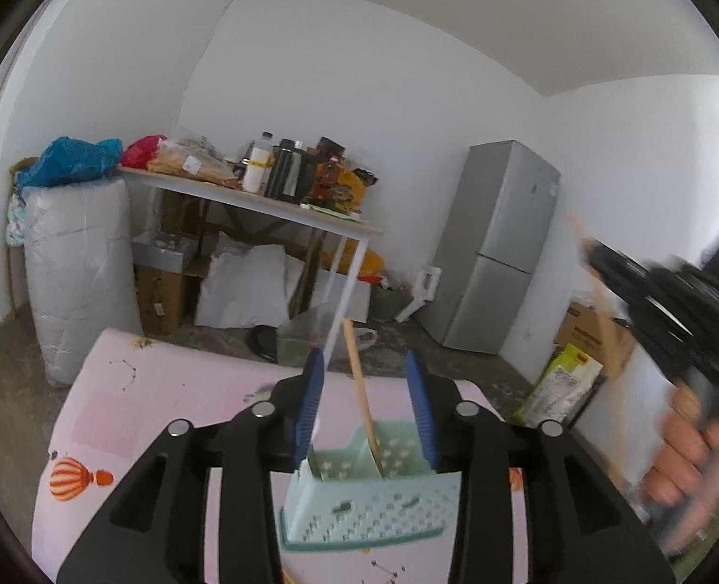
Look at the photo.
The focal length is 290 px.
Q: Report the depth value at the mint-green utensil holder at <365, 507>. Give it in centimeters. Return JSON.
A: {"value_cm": 16.7}
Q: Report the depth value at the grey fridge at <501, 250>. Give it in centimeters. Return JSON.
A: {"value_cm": 181.5}
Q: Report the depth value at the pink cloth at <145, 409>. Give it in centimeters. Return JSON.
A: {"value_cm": 25.8}
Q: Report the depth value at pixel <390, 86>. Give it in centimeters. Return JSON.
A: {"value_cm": 185.1}
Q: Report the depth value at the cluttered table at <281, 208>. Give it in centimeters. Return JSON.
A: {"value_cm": 88.2}
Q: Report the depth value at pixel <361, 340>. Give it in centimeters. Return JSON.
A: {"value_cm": 128.4}
